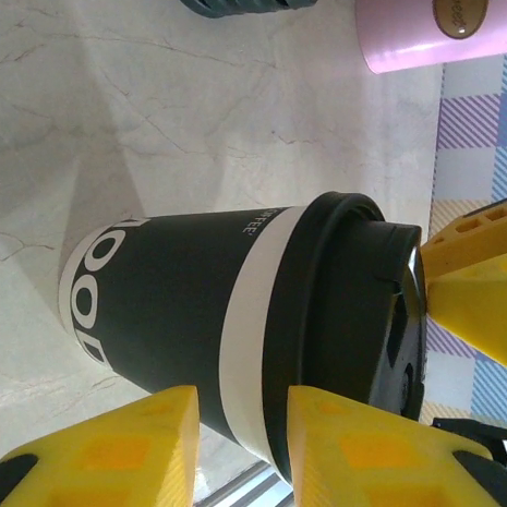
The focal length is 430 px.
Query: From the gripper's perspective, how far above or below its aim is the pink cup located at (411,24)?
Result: 8.4cm up
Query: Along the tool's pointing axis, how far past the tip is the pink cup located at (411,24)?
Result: About 34.2cm
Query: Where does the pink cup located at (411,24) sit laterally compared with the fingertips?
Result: 14.8cm right
